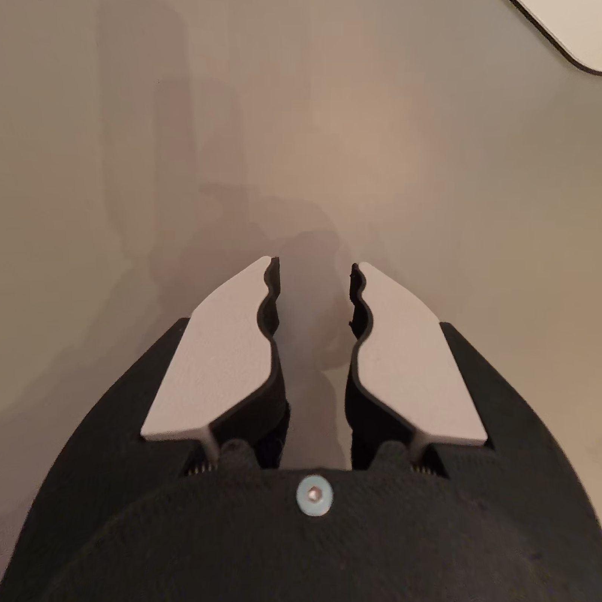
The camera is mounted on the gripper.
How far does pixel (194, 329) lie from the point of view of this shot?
3.5 in

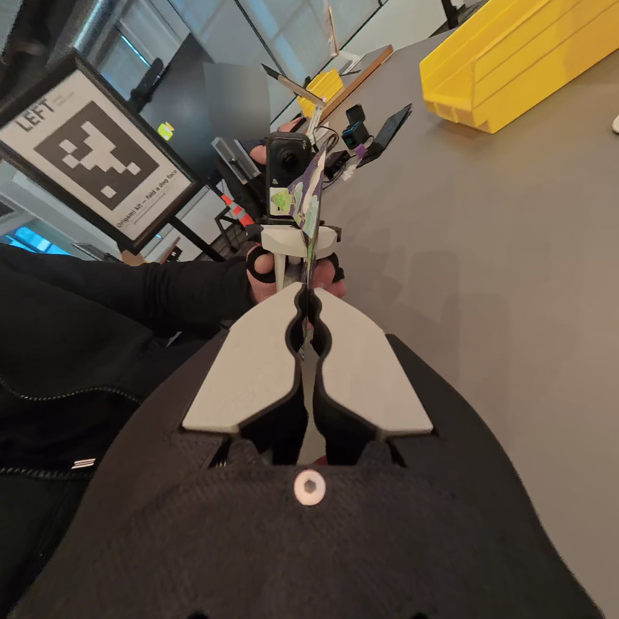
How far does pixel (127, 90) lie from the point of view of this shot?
148.7 in

